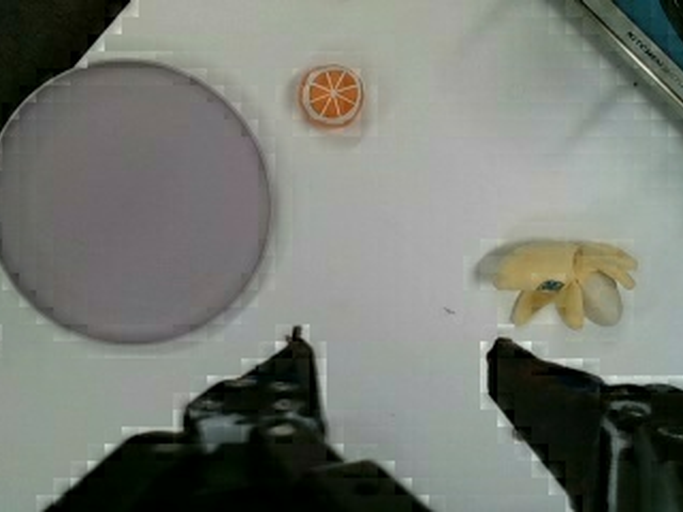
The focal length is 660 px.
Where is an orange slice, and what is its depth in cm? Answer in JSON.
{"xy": [331, 94], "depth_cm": 54.0}
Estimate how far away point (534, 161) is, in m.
0.554
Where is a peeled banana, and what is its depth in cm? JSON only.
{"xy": [566, 280], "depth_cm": 54.0}
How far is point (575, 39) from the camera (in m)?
0.558
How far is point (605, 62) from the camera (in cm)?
55.9
